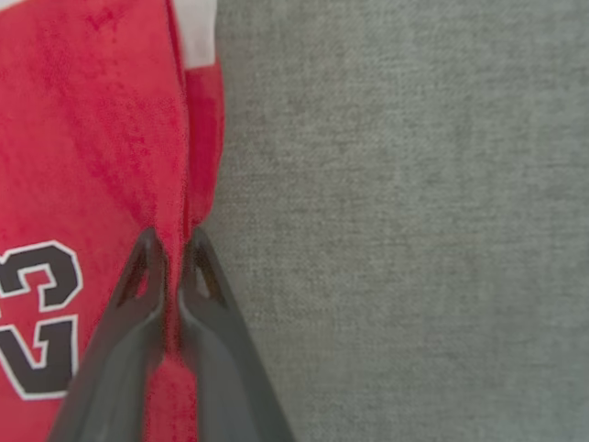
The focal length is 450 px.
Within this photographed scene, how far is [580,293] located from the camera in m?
0.102

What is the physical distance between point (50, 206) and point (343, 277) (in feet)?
0.210

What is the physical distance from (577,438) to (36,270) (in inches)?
4.69

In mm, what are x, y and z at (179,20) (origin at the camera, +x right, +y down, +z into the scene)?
(-22, -39, 83)

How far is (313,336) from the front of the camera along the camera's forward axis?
0.101 metres

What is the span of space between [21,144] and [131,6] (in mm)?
38

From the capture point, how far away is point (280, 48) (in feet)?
0.292

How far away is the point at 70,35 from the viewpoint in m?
0.082

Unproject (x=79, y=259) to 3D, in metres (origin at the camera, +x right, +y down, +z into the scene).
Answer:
(-0.046, 0.009, 0.090)

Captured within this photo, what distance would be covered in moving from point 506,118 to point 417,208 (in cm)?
2.3

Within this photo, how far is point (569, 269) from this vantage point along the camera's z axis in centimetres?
10.1

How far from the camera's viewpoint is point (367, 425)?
105mm

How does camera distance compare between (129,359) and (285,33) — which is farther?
(285,33)

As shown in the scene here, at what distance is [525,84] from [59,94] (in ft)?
0.301

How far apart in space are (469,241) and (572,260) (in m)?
0.020

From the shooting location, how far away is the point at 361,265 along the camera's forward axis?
3.86 inches

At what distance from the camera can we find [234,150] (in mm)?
92

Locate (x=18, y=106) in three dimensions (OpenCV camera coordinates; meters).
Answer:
(-0.058, -0.024, 0.084)

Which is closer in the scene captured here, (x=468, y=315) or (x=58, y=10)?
(x=58, y=10)

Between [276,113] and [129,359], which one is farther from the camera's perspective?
[276,113]

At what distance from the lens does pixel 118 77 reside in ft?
0.275
